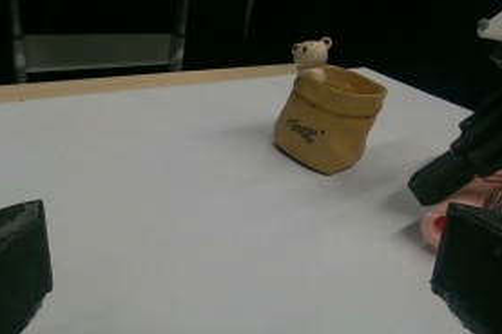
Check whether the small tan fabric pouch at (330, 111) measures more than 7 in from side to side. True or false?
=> false
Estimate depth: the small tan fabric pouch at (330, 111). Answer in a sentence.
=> The z-distance from the camera to the small tan fabric pouch at (330, 111) is 0.325 m.
